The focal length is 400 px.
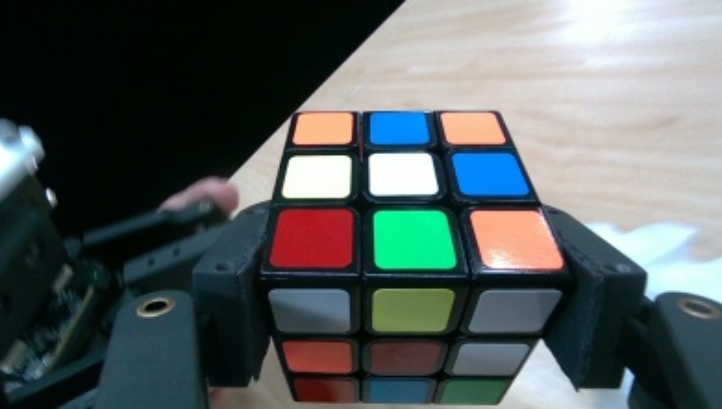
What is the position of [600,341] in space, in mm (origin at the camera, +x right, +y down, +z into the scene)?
(42, 24, 70)

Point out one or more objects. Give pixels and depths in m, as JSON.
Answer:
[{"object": "puzzle cube", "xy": [406, 250], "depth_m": 0.074}]

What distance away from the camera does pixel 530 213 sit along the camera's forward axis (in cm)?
8.2

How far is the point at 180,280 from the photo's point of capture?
0.16 metres

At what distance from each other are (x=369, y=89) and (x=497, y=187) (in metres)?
0.38

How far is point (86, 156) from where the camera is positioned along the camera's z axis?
816mm

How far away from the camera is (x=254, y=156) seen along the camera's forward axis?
46.7 cm

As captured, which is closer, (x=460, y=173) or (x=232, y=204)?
(x=460, y=173)

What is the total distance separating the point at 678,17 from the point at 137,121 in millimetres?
909

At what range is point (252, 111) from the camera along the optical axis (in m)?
1.00

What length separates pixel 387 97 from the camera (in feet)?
1.35

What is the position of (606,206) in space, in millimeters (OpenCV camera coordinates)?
(134, 1, 217)

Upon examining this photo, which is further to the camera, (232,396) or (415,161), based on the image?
(232,396)

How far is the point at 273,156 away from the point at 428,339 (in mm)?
386

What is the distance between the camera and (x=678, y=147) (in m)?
0.22

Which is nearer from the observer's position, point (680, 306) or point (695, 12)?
point (680, 306)

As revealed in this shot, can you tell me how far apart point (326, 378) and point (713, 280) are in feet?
0.58

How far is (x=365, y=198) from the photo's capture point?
8.4 cm
